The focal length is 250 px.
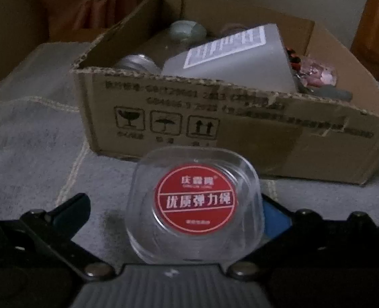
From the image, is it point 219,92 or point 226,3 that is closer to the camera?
point 219,92

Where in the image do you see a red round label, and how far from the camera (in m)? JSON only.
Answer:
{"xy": [193, 202], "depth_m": 0.126}

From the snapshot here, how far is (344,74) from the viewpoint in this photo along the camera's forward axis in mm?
238

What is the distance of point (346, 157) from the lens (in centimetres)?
16.7

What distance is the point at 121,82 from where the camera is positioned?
0.138 metres

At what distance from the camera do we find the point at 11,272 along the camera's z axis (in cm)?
4.8

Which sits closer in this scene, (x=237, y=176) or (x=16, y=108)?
(x=237, y=176)

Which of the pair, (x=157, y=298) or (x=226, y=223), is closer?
(x=157, y=298)

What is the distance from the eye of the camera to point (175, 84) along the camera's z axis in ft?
0.448

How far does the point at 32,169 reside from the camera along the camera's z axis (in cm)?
17.1

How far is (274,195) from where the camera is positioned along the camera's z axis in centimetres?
18.3

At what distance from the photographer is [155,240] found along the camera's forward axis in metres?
0.119

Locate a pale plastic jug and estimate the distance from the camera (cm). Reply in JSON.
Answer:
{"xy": [238, 61], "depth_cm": 13.4}

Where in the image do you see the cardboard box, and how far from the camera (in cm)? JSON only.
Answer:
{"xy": [241, 138], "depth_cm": 16.3}

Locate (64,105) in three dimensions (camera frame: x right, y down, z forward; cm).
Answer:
(-12.2, -4.7, 22.2)

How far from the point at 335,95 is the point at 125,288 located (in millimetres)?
211

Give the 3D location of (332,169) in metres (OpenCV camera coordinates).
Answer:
(0.115, 0.014, 0.178)

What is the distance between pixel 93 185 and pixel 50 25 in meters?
0.557
